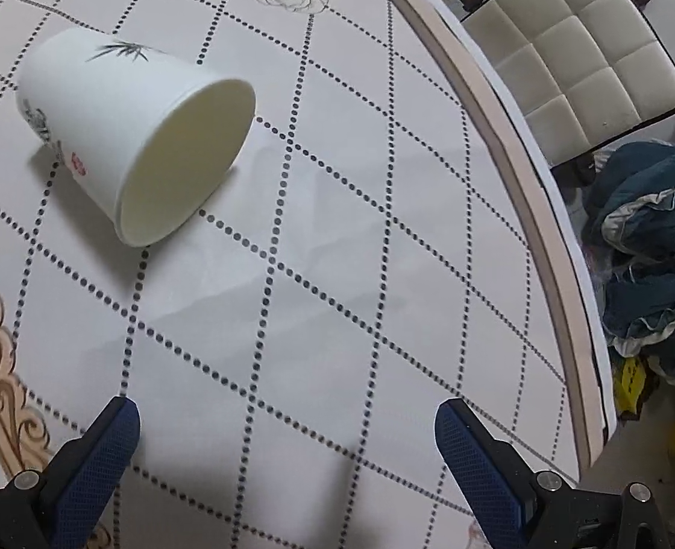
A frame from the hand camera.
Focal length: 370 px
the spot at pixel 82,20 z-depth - 14.4 cm
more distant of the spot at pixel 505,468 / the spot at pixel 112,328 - the spot at pixel 112,328
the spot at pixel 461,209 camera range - 21.2 cm
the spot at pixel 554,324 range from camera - 23.4 cm
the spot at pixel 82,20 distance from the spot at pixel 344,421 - 27.3 cm
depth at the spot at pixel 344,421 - 16.6 cm
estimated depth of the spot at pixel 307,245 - 17.2 cm
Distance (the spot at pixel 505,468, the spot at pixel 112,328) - 15.1 cm
